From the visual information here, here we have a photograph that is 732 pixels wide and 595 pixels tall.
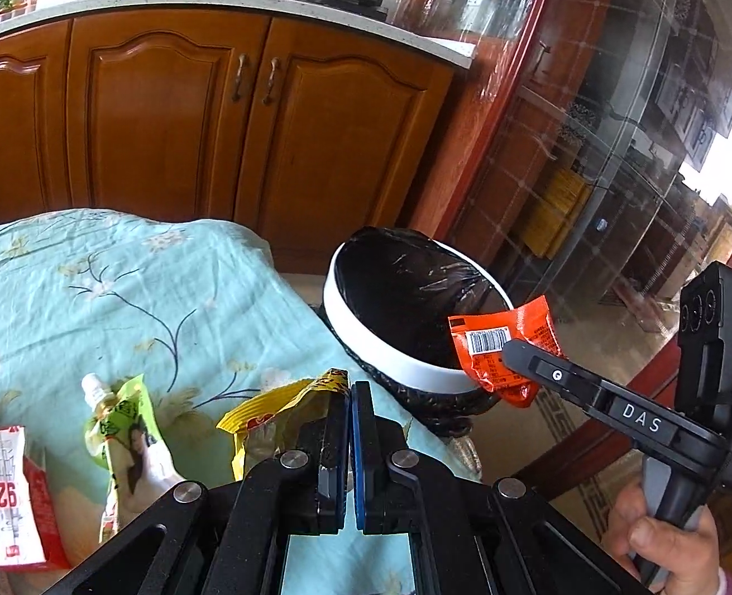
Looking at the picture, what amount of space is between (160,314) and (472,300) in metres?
0.34

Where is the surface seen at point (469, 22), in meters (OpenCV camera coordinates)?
(0.325, -0.821, 0.752)

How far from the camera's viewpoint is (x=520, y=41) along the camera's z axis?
0.57 m

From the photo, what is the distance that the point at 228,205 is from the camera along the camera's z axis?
801 mm

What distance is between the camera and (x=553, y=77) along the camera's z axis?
0.62m

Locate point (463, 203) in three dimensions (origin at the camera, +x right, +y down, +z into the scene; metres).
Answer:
(0.239, -0.230, 0.798)

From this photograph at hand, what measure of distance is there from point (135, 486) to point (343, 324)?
0.20 meters

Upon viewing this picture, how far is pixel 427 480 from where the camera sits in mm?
69

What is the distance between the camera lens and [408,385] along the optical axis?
0.885ft

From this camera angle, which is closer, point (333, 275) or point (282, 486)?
point (282, 486)

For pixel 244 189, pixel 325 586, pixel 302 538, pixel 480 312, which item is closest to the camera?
pixel 325 586

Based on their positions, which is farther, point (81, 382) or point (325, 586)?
point (81, 382)

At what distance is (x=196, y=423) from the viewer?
0.19 meters

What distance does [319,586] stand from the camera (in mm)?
137

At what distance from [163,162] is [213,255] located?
21.44 inches

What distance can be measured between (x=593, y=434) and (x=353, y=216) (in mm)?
784

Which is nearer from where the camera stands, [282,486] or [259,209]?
[282,486]

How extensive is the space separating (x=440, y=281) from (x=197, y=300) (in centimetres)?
28.7

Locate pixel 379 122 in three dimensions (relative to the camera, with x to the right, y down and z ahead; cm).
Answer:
(3.9, -42.7, 76.8)

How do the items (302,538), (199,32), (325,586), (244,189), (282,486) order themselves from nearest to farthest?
(282,486)
(325,586)
(302,538)
(199,32)
(244,189)

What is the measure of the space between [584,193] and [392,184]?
66.6cm

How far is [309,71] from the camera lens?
0.63m

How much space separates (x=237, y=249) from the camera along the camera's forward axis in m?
0.33
